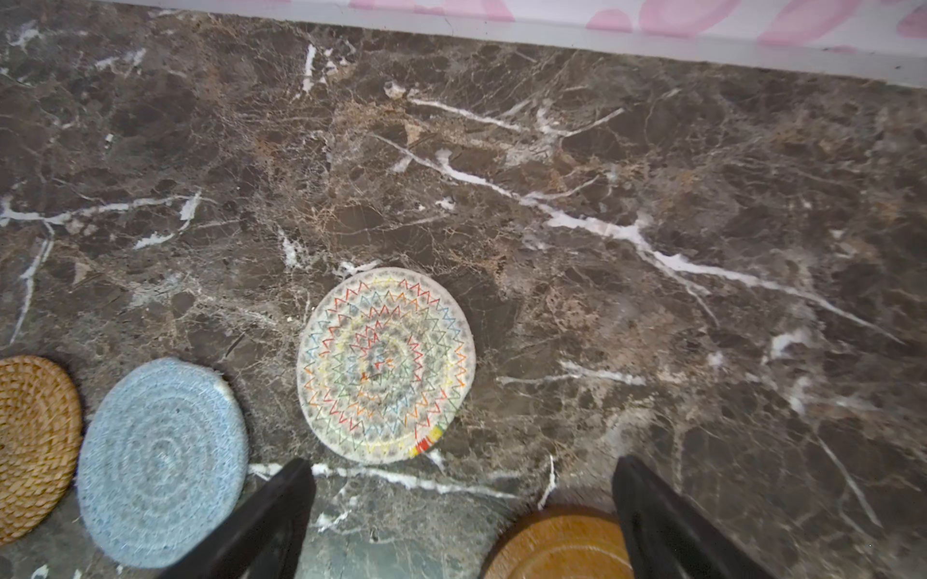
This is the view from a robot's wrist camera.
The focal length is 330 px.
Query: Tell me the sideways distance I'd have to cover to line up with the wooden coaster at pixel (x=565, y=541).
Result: 5.3cm right
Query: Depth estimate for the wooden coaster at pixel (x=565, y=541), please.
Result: roughly 16.2cm
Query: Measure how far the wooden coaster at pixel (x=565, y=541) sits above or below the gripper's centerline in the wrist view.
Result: 9.0cm down
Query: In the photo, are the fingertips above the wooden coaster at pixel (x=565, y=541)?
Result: yes
